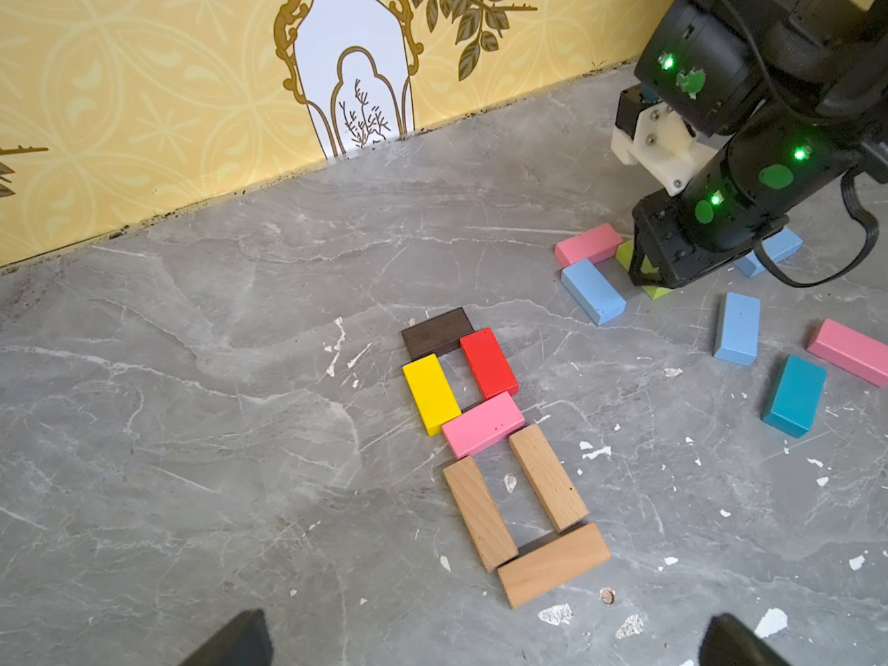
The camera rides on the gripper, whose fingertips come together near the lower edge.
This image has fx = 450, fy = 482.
(1) Which is closer to the hand's fingertips, the light blue block @ x=586, y=283 or the yellow block @ x=427, y=379? Tell me briefly.
Solution: The yellow block.
(2) how far in front of the tool tip is the teal block @ x=798, y=388, along the approach
(Unit: cm) Tell me briefly.
Solution: About 24.6 cm, forward only.
(3) What's the distance from the claw tips to the pink crossbar @ x=838, y=343 (cm)? Answer in a sentence.
Solution: The fingertips are 40.8 cm from the pink crossbar @ x=838, y=343.
(4) The teal block @ x=798, y=388 sits on which side of the fingers, left or right? Tell me briefly.
Solution: Looks like right.
